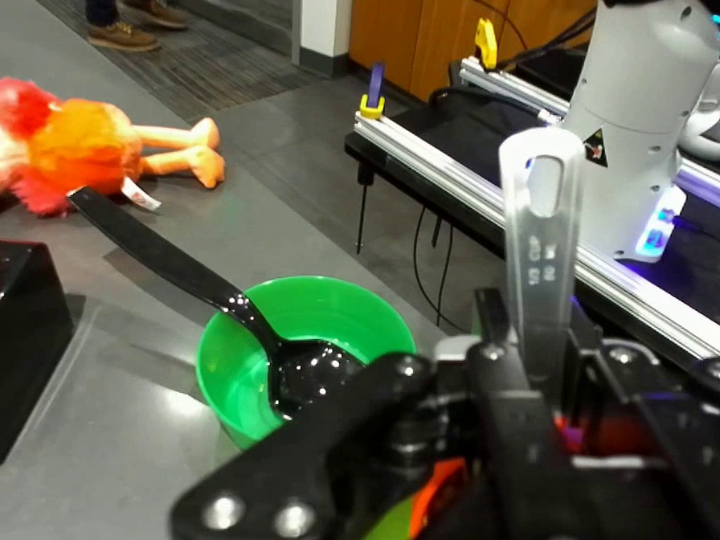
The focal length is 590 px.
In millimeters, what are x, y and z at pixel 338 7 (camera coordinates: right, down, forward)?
(-114, -1474, 3341)

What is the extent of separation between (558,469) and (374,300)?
287mm

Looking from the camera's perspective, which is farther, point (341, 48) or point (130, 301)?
point (341, 48)

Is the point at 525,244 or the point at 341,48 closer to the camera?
the point at 525,244

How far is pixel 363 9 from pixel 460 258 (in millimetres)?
1917

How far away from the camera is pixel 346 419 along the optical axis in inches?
4.10

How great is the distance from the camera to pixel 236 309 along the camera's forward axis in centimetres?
34.7

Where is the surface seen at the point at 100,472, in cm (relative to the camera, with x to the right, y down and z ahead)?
(-13.4, 10.6, 32.3)

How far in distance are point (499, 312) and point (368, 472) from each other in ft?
0.176

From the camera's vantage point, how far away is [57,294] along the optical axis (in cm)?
36.4

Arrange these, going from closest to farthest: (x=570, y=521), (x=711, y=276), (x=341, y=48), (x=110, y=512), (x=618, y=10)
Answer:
(x=570, y=521) → (x=110, y=512) → (x=618, y=10) → (x=711, y=276) → (x=341, y=48)

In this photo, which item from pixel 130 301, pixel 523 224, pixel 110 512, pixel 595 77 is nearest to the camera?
pixel 523 224

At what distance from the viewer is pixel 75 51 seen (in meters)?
0.703

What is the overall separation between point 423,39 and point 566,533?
3.245 meters

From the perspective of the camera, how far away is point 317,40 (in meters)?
3.555

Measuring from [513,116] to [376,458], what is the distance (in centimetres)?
77.2

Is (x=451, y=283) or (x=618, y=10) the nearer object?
(x=618, y=10)

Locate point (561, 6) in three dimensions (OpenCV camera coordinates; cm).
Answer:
(79.0, -103.9, 225.0)

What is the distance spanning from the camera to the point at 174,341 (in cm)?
39.1

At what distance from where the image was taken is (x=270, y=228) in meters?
0.490

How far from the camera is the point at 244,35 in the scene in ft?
12.851

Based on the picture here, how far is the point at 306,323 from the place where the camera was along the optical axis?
38.6 cm

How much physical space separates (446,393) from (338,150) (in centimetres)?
276.2
